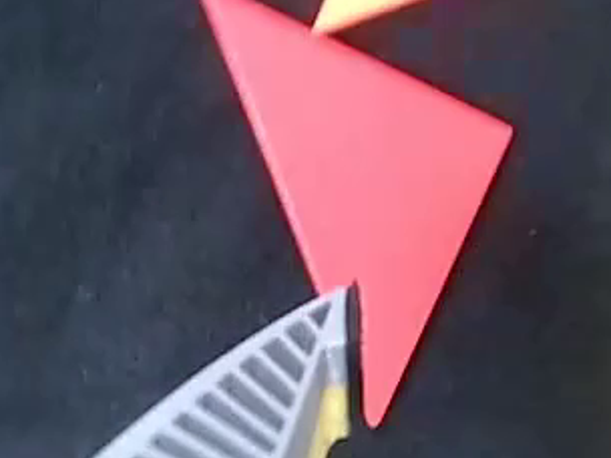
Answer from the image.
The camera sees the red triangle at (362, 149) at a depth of 19cm.
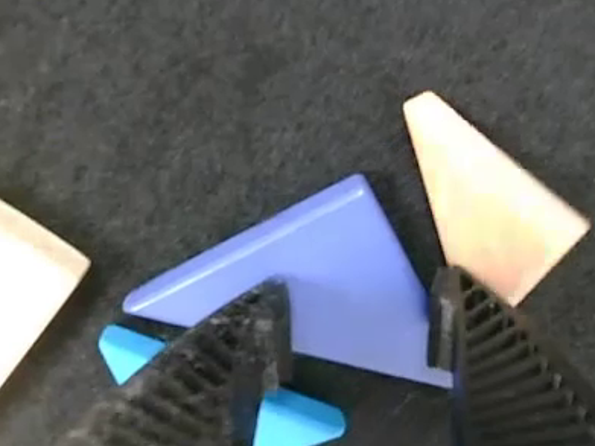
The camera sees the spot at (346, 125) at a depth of 12cm.
